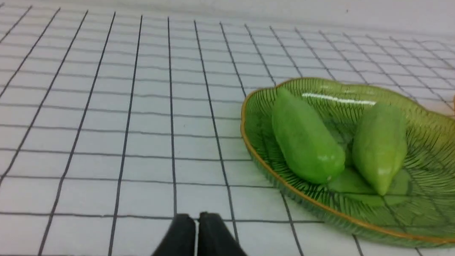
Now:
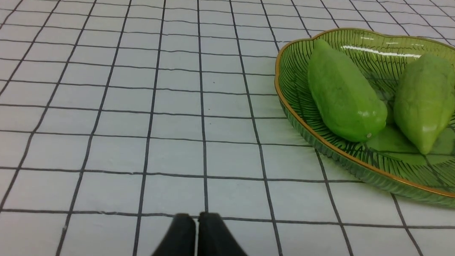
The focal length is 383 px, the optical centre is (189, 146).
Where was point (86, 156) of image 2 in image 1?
[57, 199]
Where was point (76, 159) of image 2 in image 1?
[46, 202]
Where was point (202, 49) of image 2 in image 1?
[173, 94]
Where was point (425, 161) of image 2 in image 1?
[383, 201]
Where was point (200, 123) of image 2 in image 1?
[170, 165]
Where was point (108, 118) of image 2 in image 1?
[80, 160]
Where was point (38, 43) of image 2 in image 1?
[12, 86]
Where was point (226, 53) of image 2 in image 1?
[196, 97]
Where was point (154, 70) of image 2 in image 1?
[127, 114]
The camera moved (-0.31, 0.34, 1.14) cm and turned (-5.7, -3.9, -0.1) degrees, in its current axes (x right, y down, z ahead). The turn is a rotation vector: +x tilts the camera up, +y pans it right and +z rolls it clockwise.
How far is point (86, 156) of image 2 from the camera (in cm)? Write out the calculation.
Same point in image 1: (57, 199)
Lens distortion: small
Corrected for the turn = (57, 199) rotated by (5.7, 3.9, 0.1) degrees = (86, 160)
Shift in y = 160 − 156 = 4 px, too small to triangulate
Depth by eye ≈ 30.9 cm
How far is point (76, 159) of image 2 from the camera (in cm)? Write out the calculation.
Same point in image 1: (46, 202)
Lens distortion: small
Corrected for the turn = (46, 202) rotated by (5.7, 3.9, 0.1) degrees = (76, 162)
Shift in y = 162 − 159 = 3 px, too small to triangulate
Depth by eye ≈ 30.5 cm
